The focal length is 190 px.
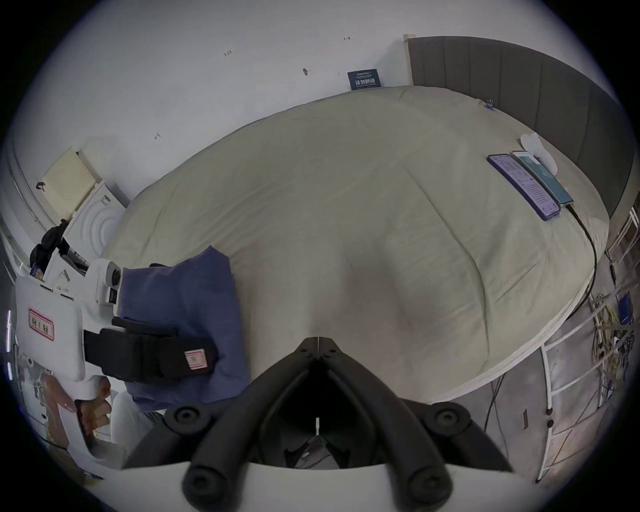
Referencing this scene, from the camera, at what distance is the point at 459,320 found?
0.137 meters

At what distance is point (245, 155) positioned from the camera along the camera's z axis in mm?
464

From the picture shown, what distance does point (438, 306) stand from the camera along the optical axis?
15.0cm

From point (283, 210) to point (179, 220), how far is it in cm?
29.2

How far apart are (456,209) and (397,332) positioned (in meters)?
0.170

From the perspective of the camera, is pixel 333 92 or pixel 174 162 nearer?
pixel 333 92

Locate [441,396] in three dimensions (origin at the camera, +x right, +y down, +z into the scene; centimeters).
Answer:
(10.5, 12.2, 11.1)

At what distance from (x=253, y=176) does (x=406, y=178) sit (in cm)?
29.7

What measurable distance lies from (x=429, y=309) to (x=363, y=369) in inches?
4.62

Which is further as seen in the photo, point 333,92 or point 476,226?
point 333,92

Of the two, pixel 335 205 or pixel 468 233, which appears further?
pixel 335 205

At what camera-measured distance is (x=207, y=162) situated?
1.910 feet

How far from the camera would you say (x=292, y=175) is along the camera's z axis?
318mm

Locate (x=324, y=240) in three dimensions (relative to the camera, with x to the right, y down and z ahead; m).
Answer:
(0.005, -0.018, 0.222)

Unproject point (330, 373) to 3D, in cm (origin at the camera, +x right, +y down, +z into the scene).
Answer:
(0.4, 4.9, 6.9)

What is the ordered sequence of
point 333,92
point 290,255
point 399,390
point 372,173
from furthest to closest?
point 333,92
point 372,173
point 290,255
point 399,390

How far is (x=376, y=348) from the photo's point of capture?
14.9 cm

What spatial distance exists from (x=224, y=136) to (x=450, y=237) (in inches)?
47.73

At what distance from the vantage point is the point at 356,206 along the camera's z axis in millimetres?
239

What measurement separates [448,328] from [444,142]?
0.344 m

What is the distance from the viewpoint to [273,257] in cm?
22.9

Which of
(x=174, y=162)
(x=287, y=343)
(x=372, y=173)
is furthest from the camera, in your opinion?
(x=174, y=162)

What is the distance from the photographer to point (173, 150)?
846 millimetres
